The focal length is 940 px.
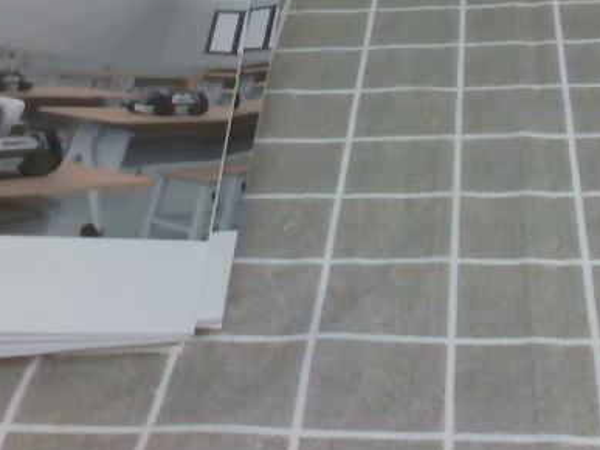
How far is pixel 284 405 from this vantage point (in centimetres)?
31.2

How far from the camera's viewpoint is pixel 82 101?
1.424 feet

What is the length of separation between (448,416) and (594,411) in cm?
4.6

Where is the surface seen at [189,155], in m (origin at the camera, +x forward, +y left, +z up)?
(0.402, 0.047, 0.029)

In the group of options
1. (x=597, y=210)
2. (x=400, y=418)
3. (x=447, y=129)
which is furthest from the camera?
(x=447, y=129)

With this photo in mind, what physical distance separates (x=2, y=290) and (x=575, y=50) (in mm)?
281

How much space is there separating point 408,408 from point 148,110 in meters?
0.20

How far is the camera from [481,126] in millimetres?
413

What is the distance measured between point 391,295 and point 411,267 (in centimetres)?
1.6

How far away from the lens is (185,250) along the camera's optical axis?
35.9 cm

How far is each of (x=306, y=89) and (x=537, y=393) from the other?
20.7 cm

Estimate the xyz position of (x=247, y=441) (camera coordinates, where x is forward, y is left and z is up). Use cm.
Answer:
(30.4, 1.7, -6.9)

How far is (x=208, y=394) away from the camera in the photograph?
1.049ft

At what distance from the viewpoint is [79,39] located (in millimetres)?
476

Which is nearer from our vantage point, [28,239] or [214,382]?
[214,382]

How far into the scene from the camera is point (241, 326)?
0.34 meters

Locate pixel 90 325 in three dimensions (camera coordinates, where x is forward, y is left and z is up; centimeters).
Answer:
(33.8, 7.3, -3.5)

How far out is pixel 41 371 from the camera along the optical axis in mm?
338

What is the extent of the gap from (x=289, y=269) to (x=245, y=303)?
0.074ft

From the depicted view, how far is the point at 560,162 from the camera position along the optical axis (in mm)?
387

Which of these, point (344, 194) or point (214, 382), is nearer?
point (214, 382)

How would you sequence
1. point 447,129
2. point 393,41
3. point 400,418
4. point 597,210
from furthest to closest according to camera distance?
point 393,41, point 447,129, point 597,210, point 400,418

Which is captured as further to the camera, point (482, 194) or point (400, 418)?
point (482, 194)
